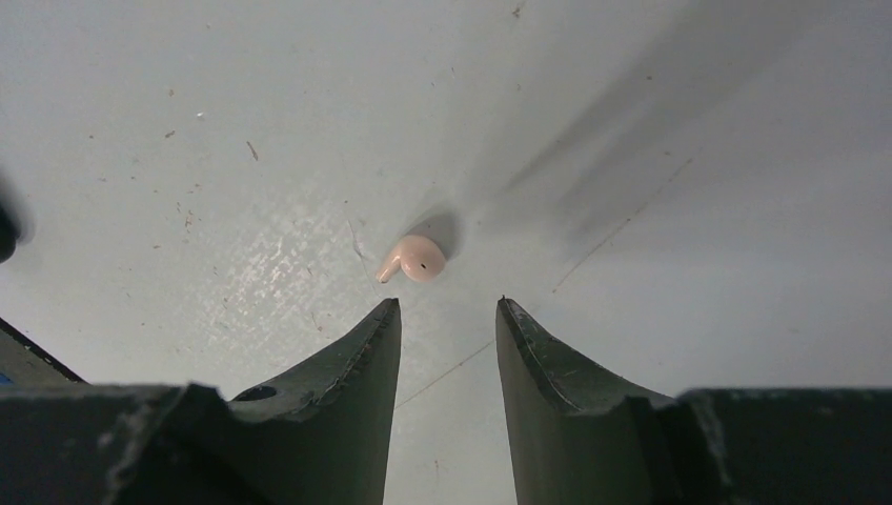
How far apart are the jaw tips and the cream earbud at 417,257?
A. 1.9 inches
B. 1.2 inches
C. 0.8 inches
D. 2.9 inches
B.
